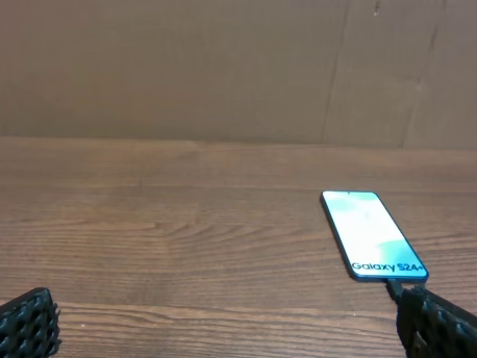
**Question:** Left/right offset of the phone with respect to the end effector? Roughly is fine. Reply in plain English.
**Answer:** Close to 164 mm to the right.

